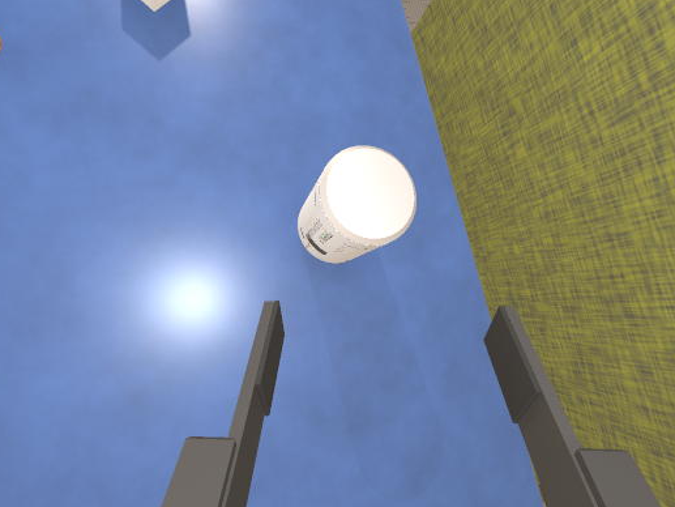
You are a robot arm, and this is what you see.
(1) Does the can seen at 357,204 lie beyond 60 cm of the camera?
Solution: nope
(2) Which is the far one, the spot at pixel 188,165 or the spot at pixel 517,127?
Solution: the spot at pixel 517,127
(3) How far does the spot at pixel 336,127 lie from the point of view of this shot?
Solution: about 36.1 cm
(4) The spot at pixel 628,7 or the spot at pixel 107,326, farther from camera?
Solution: the spot at pixel 628,7
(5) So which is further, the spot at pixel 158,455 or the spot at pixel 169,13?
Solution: the spot at pixel 169,13
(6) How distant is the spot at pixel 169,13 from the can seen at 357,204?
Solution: about 28.3 cm
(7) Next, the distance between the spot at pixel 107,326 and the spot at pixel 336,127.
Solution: about 28.2 cm
